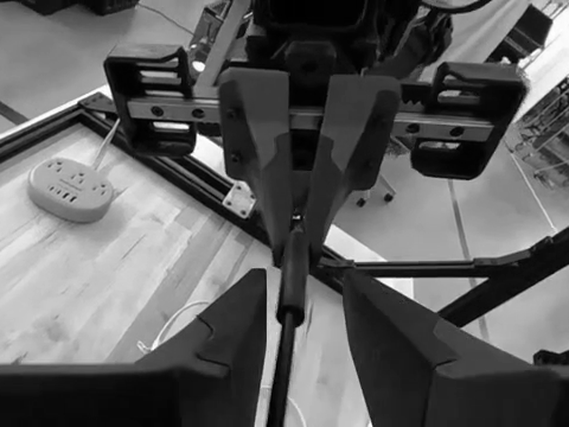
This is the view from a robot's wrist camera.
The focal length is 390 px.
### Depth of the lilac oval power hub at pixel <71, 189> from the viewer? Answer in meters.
0.51 metres

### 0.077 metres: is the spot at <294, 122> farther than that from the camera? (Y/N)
Y

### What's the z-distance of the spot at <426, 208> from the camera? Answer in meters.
3.10 metres

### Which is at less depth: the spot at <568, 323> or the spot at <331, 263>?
the spot at <331, 263>

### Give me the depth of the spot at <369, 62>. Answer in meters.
0.19 metres

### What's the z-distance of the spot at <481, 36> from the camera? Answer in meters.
3.33 metres

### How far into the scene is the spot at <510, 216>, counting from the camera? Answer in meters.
3.96 metres

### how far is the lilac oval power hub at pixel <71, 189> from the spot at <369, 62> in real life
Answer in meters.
0.46 metres

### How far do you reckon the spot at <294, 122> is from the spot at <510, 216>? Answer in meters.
4.41 metres

